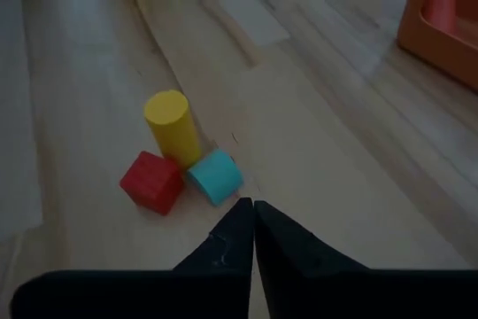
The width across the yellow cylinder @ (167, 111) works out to 3 centimetres.
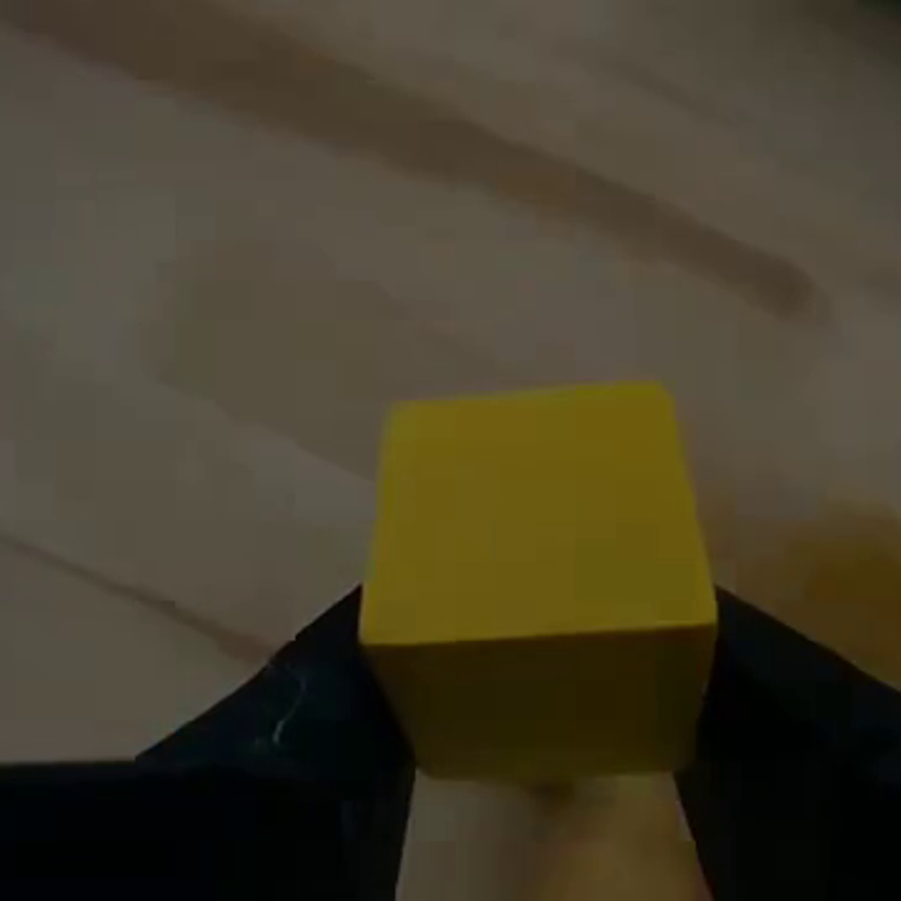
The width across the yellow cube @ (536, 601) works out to 3 centimetres.
